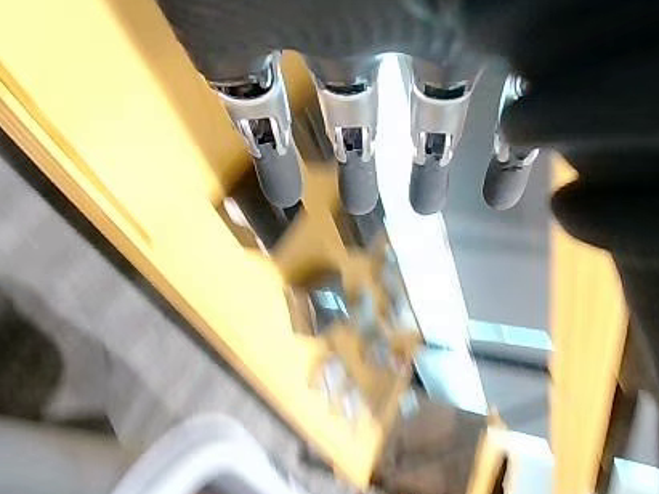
<question>In this image, which is closer: pixel column 316, row 387 or pixel column 419, row 58?</question>
<answer>pixel column 419, row 58</answer>
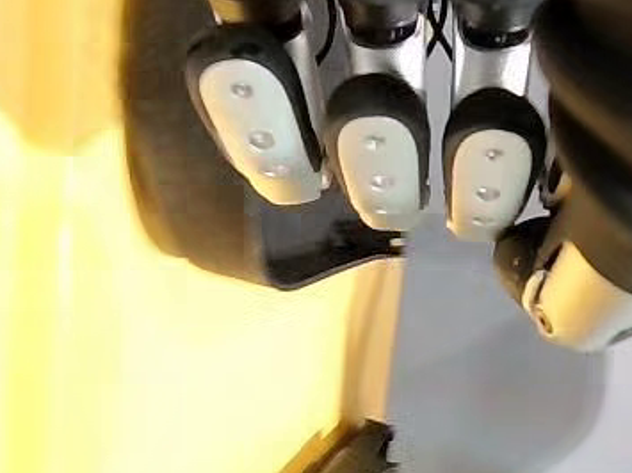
<question>In this image, which is closer: pixel column 511, row 237 or pixel column 82, row 424?</question>
<answer>pixel column 511, row 237</answer>
